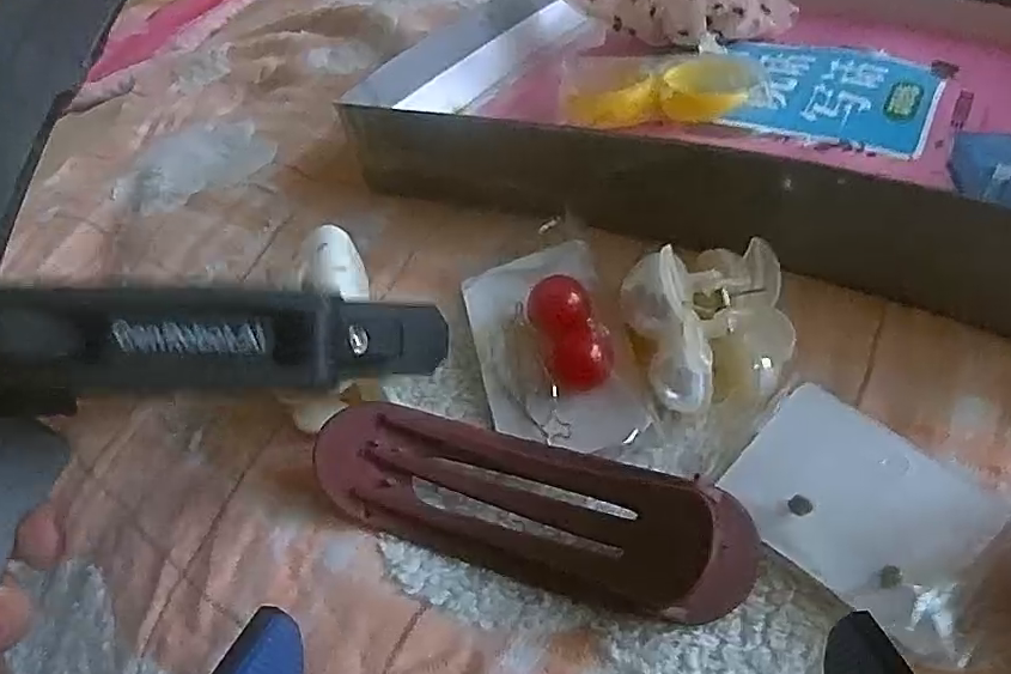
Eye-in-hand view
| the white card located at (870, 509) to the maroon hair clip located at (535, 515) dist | 76 millimetres |
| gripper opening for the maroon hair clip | 33 millimetres |
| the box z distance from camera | 181 millimetres |
